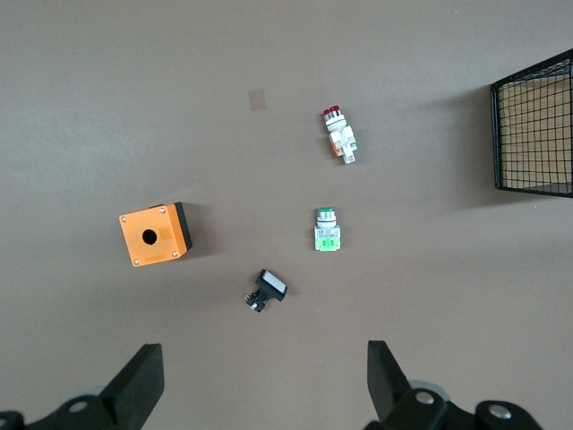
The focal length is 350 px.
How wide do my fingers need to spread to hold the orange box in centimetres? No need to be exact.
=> 9 cm
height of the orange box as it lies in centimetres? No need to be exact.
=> 6 cm
